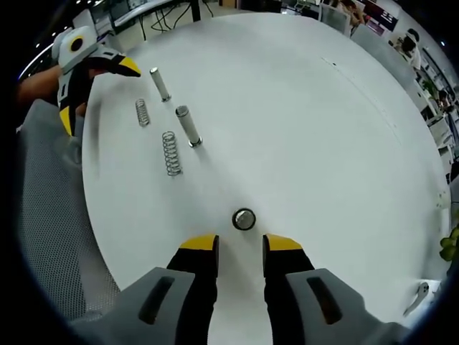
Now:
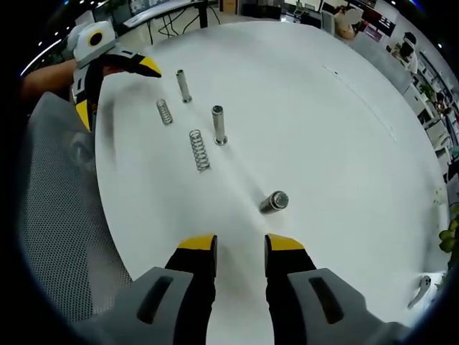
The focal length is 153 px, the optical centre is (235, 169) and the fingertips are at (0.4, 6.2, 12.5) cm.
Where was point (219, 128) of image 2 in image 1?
[190, 130]
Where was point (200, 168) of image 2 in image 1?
[171, 173]
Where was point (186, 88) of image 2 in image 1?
[164, 86]
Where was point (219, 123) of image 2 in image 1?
[188, 124]
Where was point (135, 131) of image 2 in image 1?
[117, 132]
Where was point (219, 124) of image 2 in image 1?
[188, 126]
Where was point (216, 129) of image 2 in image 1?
[187, 131]
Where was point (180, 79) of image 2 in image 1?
[156, 78]
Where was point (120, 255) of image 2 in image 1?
[103, 258]
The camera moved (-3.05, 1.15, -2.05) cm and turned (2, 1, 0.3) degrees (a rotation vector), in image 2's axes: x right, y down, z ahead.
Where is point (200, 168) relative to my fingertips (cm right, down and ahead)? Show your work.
Same point in image 1: (171, 173)
Lens distortion: too large to triangulate
Estimated depth ≈ 17.4 cm
Right of the camera = (x - centre x) * depth / focal length = (200 - 235) * 17.4 / 153 = -4.0 cm
Down from the camera = (y - centre y) * depth / focal length = (168 - 169) * 17.4 / 153 = -0.1 cm
Offset = (right, down, depth) - fingertips = (-4.0, -0.1, 17.4) - (0.4, 6.2, 12.5) = (-4.4, -6.3, 4.9) cm
Between the fingers? no
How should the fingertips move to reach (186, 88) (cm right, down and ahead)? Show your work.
Same point in image 1: (164, 86)
Lens distortion: too large to triangulate
Estimated depth ≈ 19.7 cm
Right of the camera ≈ -7.2 cm
Down from the camera ≈ -12.2 cm
Offset = (right, down, depth) - fingertips = (-7.2, -12.2, 19.7) - (0.4, 6.2, 12.5) = (-7.6, -18.4, 7.2) cm
Between the fingers? no
